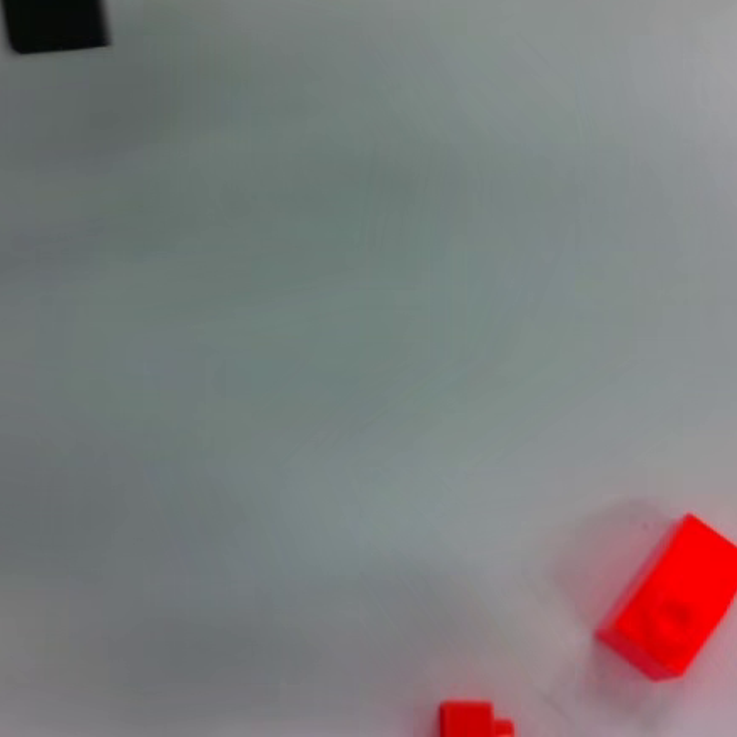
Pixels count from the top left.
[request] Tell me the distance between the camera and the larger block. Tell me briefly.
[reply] It's 20.5 centimetres away.
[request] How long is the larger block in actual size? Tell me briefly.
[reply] Roughly 3.2 centimetres.
